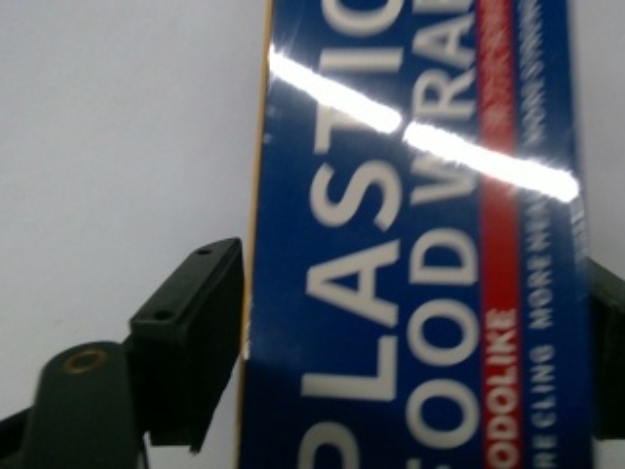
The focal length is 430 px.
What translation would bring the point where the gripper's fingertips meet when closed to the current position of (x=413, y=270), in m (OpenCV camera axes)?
(-0.001, -0.001, -0.046)

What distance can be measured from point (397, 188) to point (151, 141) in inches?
3.92

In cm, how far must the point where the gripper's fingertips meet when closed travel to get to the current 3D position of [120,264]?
7.9

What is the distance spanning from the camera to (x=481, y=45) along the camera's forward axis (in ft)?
0.230

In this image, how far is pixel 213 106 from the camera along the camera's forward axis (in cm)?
14.0

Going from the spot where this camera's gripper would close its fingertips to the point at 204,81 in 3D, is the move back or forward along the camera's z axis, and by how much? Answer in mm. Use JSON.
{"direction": "forward", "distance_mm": 30}

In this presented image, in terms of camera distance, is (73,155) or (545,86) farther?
(73,155)

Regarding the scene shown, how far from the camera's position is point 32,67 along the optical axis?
14.9 centimetres

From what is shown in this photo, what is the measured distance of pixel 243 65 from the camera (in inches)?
5.56

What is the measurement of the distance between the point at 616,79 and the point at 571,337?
11.0 centimetres

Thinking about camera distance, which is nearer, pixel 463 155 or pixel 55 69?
pixel 463 155

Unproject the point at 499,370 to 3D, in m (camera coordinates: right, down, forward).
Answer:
(0.028, 0.020, 0.061)

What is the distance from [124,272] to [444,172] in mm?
105

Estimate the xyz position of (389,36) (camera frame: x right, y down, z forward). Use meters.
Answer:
(0.014, -0.035, 0.073)

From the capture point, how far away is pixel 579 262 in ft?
0.202

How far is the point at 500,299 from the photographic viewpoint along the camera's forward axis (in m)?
0.063

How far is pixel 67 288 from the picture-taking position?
13.4 cm

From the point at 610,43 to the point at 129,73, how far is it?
0.516ft

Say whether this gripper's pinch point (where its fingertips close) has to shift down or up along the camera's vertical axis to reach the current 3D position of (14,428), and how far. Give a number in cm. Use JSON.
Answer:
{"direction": "down", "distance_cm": 2.0}

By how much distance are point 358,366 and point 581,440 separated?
0.101 feet

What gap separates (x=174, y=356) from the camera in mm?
66

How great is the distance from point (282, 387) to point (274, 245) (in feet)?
0.072

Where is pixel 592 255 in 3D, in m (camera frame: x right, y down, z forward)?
(0.083, 0.006, 0.119)

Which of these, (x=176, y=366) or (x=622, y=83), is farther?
(x=622, y=83)

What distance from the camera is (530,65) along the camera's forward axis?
2.68 inches
